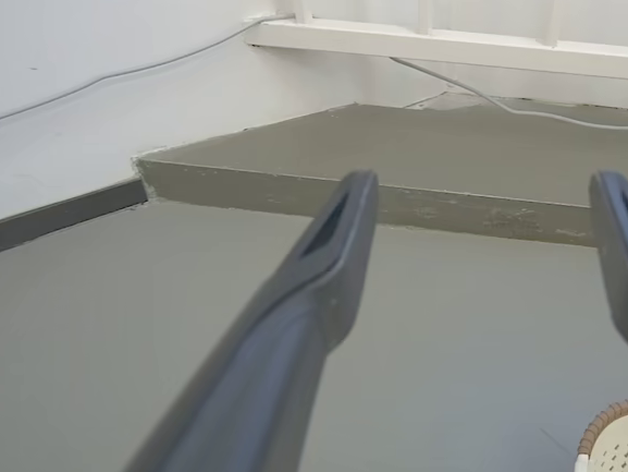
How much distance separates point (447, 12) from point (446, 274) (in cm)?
53.8

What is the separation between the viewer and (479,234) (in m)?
0.798

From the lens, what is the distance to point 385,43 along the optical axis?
790mm

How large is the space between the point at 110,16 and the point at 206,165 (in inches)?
9.70

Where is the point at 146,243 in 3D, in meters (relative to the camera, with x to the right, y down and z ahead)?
(-0.241, 0.006, 0.890)

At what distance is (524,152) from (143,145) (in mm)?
611

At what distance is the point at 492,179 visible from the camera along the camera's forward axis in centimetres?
78.4

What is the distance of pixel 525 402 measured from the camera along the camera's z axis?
23.28 inches

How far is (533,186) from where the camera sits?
759mm

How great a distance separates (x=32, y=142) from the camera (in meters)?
0.848

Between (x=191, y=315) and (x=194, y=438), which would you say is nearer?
(x=194, y=438)

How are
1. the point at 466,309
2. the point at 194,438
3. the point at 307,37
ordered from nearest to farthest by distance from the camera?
the point at 194,438, the point at 466,309, the point at 307,37

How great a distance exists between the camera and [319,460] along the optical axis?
0.593 metres

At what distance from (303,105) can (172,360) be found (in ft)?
1.584

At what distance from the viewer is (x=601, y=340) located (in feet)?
2.057

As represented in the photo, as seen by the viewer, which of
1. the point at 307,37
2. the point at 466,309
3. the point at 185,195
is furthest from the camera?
the point at 185,195

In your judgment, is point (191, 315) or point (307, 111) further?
point (307, 111)

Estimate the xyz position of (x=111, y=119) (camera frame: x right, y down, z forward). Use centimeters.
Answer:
(-29.2, -17.6, 86.7)

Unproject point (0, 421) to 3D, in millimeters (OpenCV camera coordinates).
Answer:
(-324, 193, 690)

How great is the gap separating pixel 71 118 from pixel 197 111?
17.0 cm

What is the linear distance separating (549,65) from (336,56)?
0.387 metres

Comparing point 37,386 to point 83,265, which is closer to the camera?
point 37,386

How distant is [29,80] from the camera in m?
0.792
